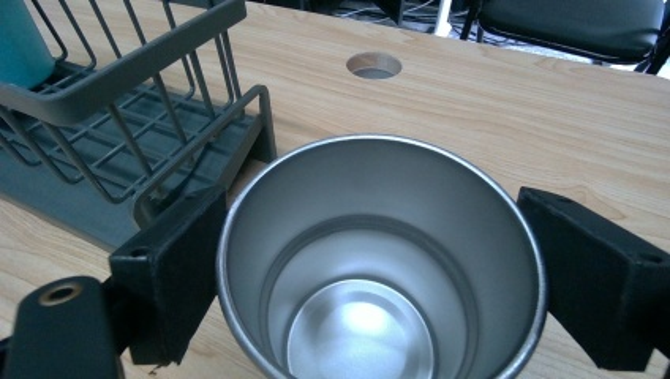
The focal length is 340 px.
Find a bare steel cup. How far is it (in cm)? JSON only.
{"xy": [372, 229], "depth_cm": 11.5}
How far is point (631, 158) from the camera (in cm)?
22.3
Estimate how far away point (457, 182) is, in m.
0.094
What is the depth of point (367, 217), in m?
0.112
